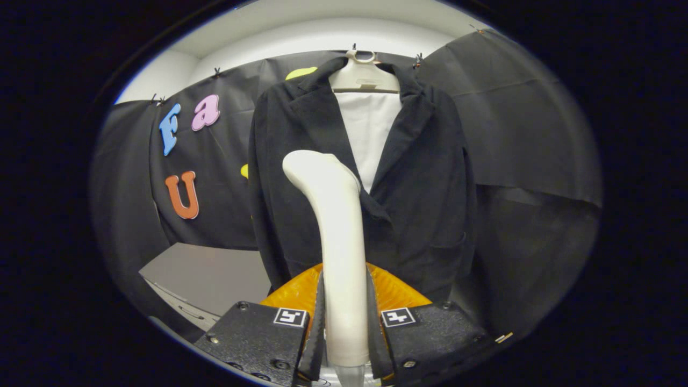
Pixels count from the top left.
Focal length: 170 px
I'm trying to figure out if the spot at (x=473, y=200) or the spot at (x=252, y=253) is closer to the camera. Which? the spot at (x=473, y=200)
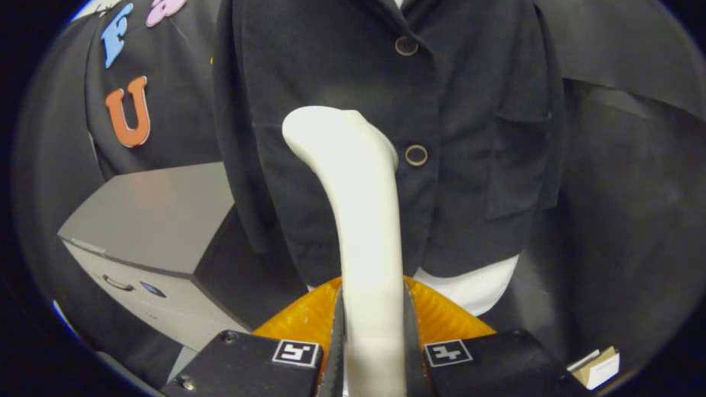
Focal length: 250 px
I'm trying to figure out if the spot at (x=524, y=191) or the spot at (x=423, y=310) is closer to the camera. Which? the spot at (x=423, y=310)
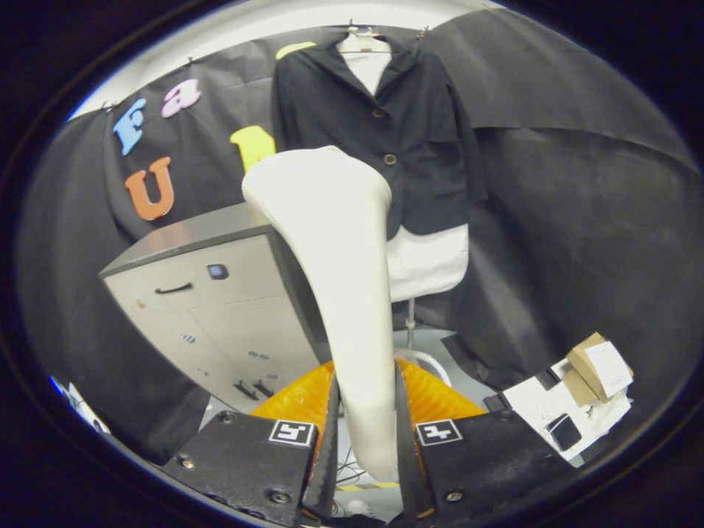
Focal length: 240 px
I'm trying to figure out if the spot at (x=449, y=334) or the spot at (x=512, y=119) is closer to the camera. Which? the spot at (x=512, y=119)
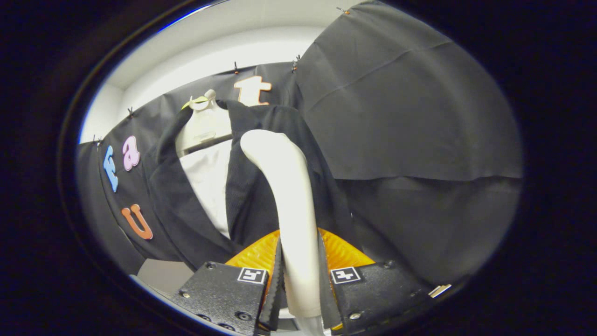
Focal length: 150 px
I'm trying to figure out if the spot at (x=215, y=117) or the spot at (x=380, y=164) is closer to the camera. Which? the spot at (x=215, y=117)
